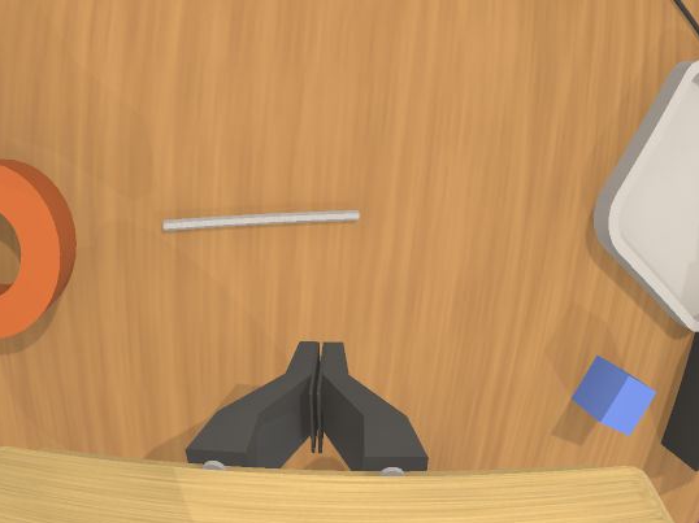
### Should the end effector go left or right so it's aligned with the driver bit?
left

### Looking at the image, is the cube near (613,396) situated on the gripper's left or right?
right

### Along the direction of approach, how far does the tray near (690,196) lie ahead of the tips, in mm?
91

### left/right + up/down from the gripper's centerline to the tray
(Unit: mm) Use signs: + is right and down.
(+172, -37)

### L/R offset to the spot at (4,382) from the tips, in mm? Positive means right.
-131

